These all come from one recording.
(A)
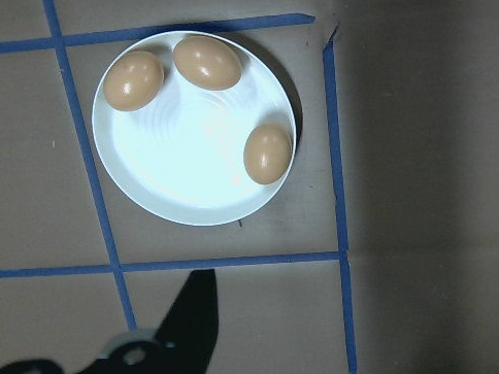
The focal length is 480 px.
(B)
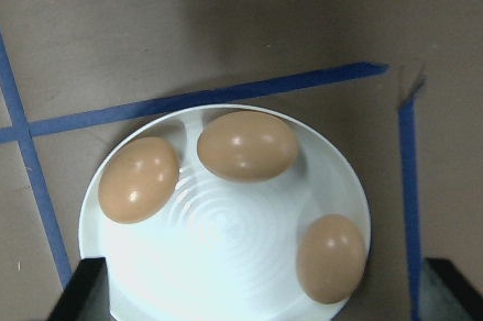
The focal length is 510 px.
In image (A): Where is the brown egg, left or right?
left

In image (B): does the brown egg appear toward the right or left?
left

